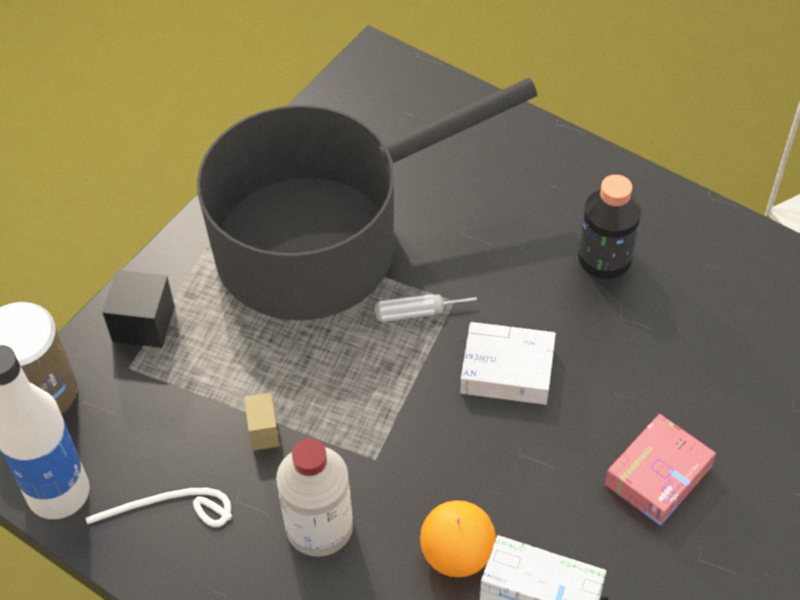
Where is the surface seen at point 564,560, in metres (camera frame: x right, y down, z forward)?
(0.129, 0.205, 1.101)

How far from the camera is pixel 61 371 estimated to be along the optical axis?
4.436 ft

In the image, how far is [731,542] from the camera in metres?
1.300

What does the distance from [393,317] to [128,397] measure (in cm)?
28.0

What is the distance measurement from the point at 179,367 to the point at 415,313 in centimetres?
24.7

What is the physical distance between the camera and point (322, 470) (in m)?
1.210

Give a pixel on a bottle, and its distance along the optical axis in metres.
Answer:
(315,498), 1.218 metres

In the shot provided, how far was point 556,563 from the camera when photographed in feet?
3.609

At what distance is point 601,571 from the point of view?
3.594ft

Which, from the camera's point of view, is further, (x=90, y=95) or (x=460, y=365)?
(x=90, y=95)

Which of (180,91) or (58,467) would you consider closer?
(58,467)

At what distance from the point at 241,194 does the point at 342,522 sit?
0.433m

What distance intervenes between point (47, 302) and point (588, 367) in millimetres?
1294

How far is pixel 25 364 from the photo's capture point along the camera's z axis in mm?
1302

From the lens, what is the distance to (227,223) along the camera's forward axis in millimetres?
1526

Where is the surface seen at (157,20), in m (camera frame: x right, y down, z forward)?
(-0.491, -0.566, 2.833)

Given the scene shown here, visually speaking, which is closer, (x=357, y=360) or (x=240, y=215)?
(x=357, y=360)

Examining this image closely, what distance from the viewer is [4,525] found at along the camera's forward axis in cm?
134.2
